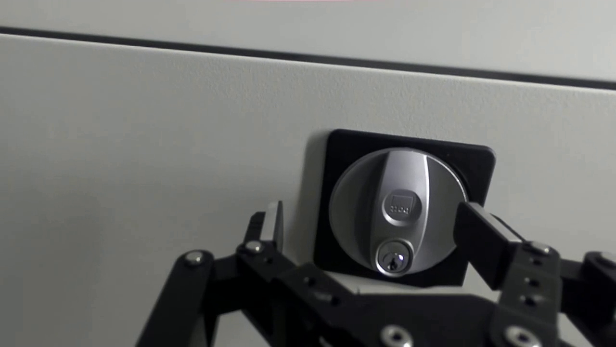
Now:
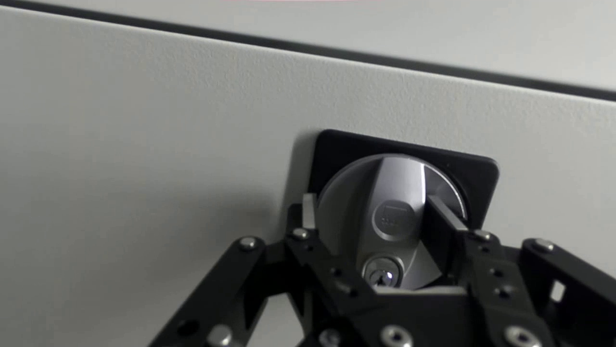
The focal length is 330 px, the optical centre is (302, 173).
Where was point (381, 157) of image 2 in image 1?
[387, 151]
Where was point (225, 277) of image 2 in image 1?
on the gripper
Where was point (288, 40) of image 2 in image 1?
[297, 51]
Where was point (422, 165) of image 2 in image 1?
[425, 156]
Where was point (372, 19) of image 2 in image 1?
[371, 28]
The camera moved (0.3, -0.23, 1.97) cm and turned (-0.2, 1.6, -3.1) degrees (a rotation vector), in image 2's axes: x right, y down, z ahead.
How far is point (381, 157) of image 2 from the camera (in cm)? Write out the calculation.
Match in image 1: (387, 151)
Lens distortion: small
With the camera's turn undone = (387, 151) rotated by (0.2, -1.6, 3.1) degrees = (378, 154)
Shift in x = 378 - 381 = -3 px, too small to triangulate
Depth by eye ≈ 16.8 cm
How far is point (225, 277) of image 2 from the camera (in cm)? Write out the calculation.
Match in image 1: it moves with the camera, so can't triangulate
Depth by eye ≈ 10.0 cm
